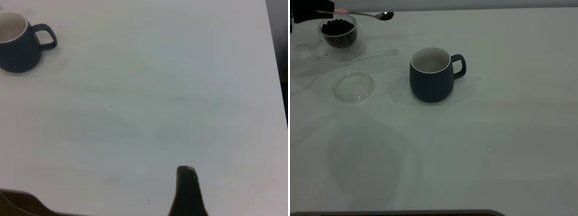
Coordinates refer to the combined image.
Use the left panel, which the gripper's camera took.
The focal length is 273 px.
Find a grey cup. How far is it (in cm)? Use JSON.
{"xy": [20, 42], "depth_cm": 49.1}
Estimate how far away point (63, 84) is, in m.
0.55
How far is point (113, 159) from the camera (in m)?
0.48
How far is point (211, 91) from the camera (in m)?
0.55
